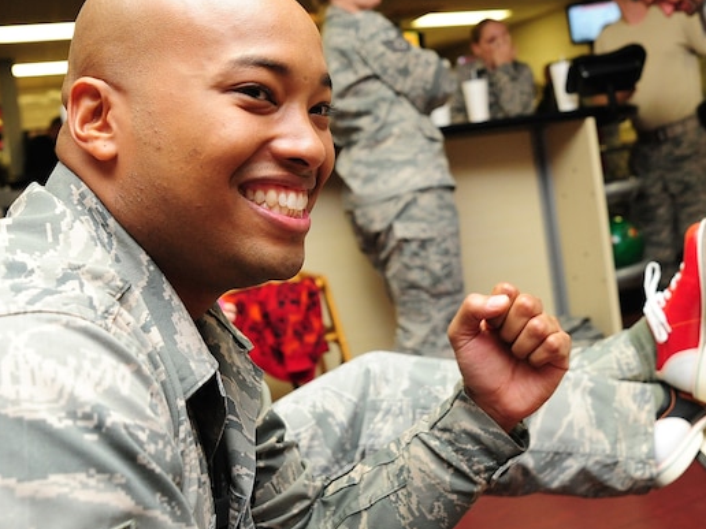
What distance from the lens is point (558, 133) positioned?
3.39 metres

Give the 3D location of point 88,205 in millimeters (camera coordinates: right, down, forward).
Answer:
(-215, -49, 717)

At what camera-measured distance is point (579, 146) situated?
327cm

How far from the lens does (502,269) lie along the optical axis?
3.50m

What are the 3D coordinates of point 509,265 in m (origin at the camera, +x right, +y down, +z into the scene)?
(0.66, 0.01, 3.50)

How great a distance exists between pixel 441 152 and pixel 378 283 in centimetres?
68

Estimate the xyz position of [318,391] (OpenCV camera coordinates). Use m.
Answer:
(-0.05, 0.18, 1.24)

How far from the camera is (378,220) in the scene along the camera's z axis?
2.77 meters

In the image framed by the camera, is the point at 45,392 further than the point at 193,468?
No

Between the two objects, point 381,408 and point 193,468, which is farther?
point 381,408

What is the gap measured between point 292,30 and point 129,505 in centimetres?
41

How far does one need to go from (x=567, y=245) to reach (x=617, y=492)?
7.92ft

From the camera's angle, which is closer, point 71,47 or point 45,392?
point 45,392

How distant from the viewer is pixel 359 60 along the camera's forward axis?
2.67m

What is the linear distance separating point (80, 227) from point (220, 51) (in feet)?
0.59

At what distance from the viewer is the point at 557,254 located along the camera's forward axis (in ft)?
11.6

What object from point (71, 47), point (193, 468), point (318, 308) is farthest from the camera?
point (318, 308)

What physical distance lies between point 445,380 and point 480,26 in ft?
12.8

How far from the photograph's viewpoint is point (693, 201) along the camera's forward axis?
3846 millimetres

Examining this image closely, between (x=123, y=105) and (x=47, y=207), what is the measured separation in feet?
0.33

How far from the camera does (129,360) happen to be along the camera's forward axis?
1.93ft

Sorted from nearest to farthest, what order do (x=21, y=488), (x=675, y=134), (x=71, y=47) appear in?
1. (x=21, y=488)
2. (x=71, y=47)
3. (x=675, y=134)

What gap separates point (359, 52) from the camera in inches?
105
